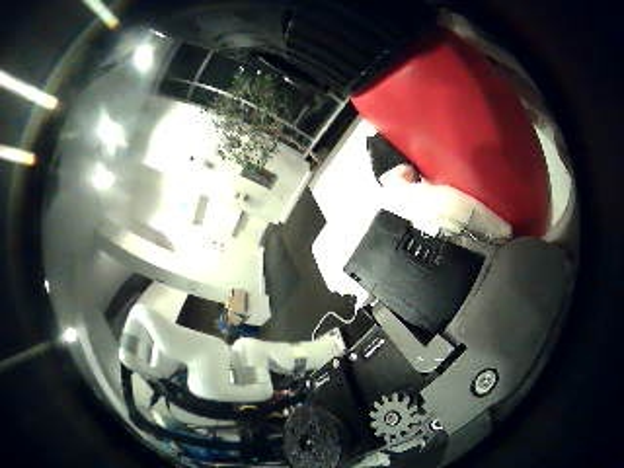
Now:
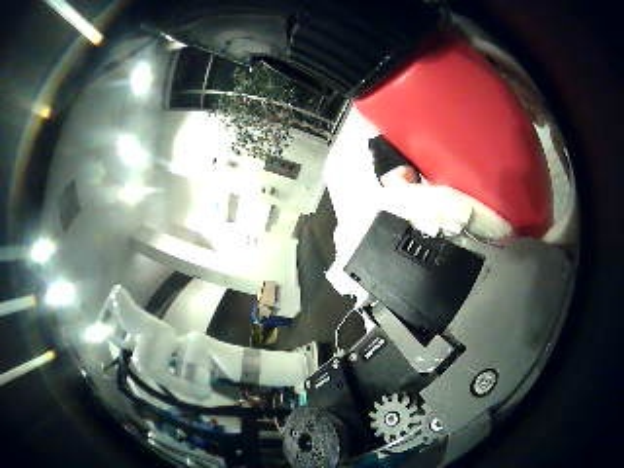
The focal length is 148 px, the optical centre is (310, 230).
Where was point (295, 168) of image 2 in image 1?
[271, 178]
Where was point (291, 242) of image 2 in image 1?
[258, 250]
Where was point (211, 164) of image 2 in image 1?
[188, 162]
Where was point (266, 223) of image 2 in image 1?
[234, 228]
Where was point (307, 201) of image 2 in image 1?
[277, 211]
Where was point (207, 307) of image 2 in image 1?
[168, 313]
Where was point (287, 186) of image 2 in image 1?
[260, 193]
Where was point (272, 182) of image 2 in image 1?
[246, 188]
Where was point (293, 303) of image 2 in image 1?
[261, 311]
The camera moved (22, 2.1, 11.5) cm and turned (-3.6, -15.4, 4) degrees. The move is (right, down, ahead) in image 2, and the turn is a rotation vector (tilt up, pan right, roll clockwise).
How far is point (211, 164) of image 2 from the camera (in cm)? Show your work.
Same point in image 1: (188, 162)
Lens distortion: too large to triangulate
Depth by eye ≈ 277.9 cm
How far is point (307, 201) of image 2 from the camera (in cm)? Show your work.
Same point in image 1: (277, 211)
Lens distortion: small
Corrected for the turn = (277, 211) rotated by (3.6, 15.4, -4) degrees = (316, 203)
Disparity in x = 316 − 307 = 9 px, too small to triangulate
Depth by eye ≈ 351.4 cm
